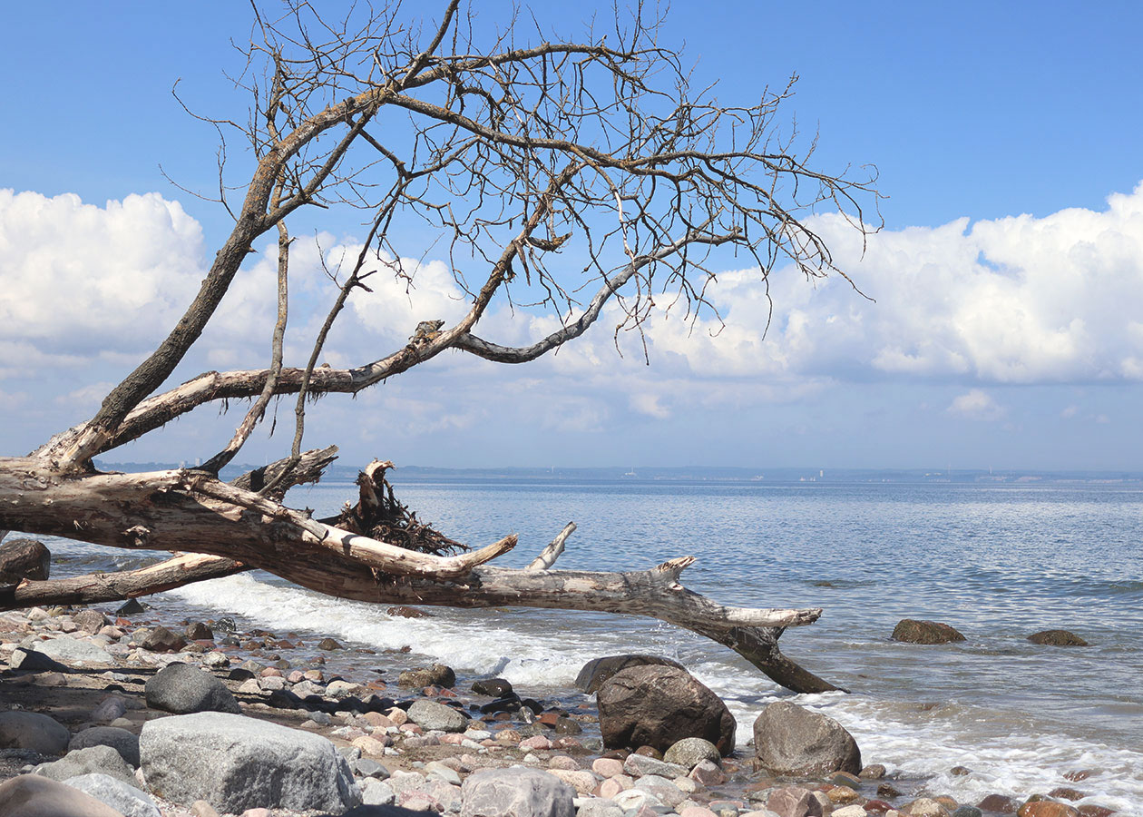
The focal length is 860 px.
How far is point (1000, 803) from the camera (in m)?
6.199
